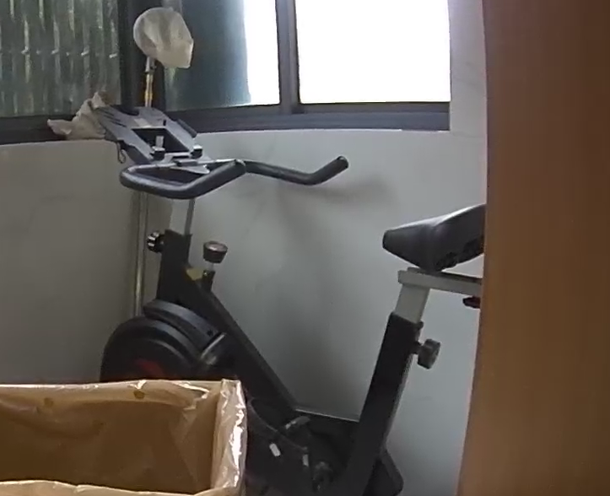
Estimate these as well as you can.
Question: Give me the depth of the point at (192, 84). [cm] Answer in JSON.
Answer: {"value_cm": 191.0}

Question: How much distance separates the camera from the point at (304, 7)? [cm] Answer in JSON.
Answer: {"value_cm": 167.6}

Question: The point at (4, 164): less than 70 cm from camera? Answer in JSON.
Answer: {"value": false}

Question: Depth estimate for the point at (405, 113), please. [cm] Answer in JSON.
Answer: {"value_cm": 149.9}

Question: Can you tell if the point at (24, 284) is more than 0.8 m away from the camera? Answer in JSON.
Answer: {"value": true}

